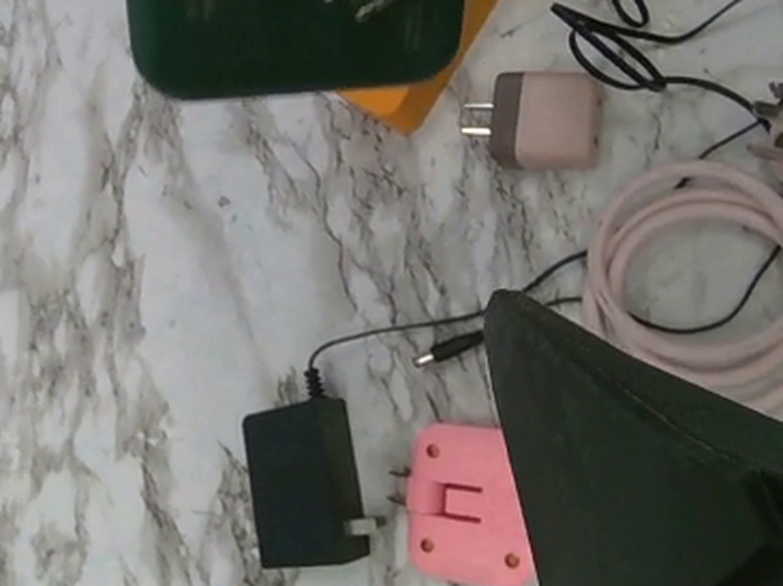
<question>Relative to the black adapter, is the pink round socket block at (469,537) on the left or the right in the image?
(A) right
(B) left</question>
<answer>A</answer>
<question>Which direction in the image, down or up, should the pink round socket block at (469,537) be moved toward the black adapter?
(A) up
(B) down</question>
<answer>A</answer>
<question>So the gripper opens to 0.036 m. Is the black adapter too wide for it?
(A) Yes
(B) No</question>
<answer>A</answer>
